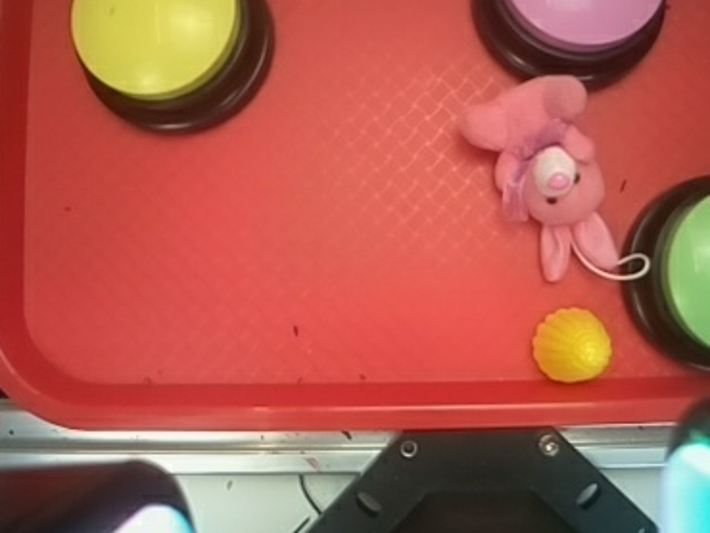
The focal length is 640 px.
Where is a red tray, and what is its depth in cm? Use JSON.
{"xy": [428, 403], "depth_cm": 29.6}
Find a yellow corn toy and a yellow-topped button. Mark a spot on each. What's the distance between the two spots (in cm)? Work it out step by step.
Yellow corn toy: at (568, 346), depth: about 29.5 cm
Yellow-topped button: at (160, 20), depth: about 28.4 cm
Gap across the image: about 24.1 cm
Depth gap = 29.5 - 28.4 = 1.1 cm
Distance = sqrt(gap across the image^2 + depth gap^2) = sqrt(24.1^2 + 1.1^2) = 24.1 cm
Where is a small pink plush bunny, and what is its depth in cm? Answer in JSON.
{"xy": [547, 173], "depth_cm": 28.3}
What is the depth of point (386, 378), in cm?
31.3
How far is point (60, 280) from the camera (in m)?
0.314
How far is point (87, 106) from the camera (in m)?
0.318
